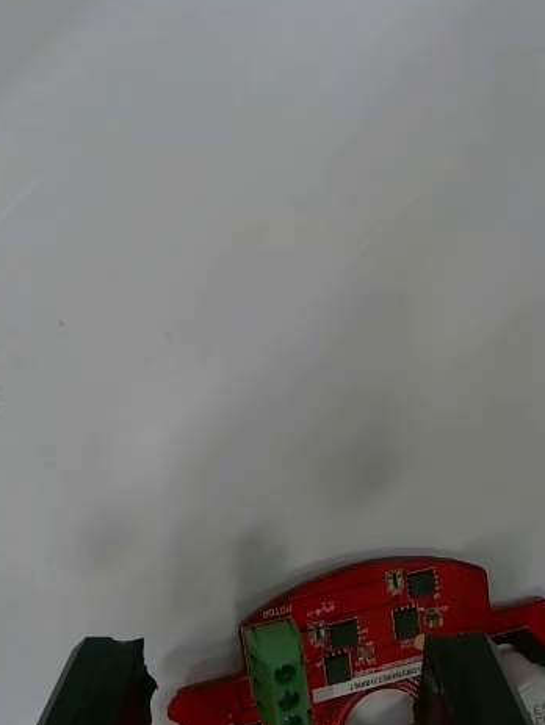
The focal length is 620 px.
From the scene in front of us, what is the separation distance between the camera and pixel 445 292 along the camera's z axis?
0.382ft

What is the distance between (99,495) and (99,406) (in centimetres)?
1.7

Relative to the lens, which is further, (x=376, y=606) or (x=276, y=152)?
(x=376, y=606)

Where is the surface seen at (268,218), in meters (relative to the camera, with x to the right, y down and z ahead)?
(-0.001, -0.025, 0.108)

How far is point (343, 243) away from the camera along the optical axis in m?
0.111

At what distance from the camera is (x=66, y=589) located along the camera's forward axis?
118 millimetres

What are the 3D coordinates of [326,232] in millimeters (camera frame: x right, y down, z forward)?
(10, -23, 110)

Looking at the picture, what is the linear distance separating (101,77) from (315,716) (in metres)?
0.128

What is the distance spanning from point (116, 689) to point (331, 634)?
5.2 centimetres

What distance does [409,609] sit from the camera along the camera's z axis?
12.8cm

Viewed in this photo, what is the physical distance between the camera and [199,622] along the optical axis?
12.4 centimetres

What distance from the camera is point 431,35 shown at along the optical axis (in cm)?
10.5

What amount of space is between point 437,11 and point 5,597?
0.131m

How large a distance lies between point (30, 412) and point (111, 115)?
52 mm

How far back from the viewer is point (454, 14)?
105mm

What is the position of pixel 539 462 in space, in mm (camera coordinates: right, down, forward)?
(57, 21, 128)

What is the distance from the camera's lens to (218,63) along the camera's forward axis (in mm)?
101

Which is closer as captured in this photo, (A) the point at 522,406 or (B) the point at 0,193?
(B) the point at 0,193

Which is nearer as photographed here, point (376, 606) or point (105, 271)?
point (105, 271)

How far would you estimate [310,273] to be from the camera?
0.112m

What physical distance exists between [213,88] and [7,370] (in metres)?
0.059
